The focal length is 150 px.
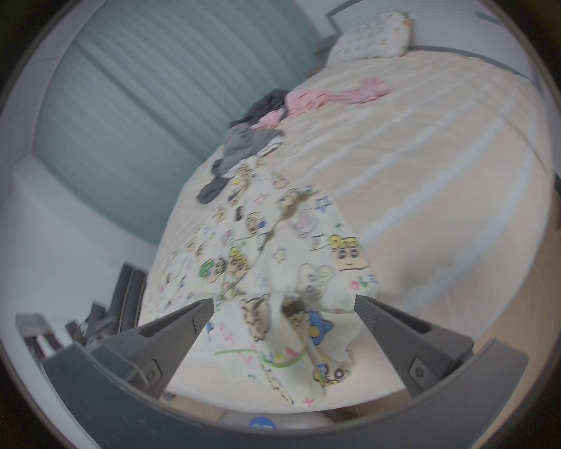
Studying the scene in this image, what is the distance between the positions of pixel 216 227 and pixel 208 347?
0.852ft

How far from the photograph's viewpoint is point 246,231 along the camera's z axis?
0.250 m

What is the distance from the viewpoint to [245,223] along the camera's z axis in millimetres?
258

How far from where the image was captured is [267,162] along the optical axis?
36.6 cm

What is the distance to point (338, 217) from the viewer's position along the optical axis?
0.172 m

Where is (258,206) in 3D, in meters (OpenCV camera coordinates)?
(-0.038, -0.033, 0.268)

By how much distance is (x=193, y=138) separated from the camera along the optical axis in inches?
48.37

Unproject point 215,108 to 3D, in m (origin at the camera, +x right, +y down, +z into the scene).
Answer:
(-0.595, -1.074, 1.111)

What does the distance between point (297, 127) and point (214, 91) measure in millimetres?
1254

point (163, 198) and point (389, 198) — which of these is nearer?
point (389, 198)

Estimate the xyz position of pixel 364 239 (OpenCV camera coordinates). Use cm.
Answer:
(8.9, 1.5, 14.7)

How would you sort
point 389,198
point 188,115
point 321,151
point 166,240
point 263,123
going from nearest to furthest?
point 389,198
point 321,151
point 263,123
point 166,240
point 188,115

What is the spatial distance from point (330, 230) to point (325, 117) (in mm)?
345

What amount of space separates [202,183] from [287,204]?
0.676m

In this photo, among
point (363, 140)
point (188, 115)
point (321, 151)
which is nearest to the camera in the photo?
point (363, 140)

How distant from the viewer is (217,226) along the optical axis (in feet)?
1.173

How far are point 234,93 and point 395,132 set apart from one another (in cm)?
148.9

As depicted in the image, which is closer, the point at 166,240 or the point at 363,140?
the point at 363,140

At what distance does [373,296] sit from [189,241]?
0.464 meters

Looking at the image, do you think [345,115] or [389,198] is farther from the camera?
[345,115]

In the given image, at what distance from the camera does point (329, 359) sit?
92 millimetres

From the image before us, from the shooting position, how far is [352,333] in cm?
9.9

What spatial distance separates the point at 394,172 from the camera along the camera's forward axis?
16.0 centimetres
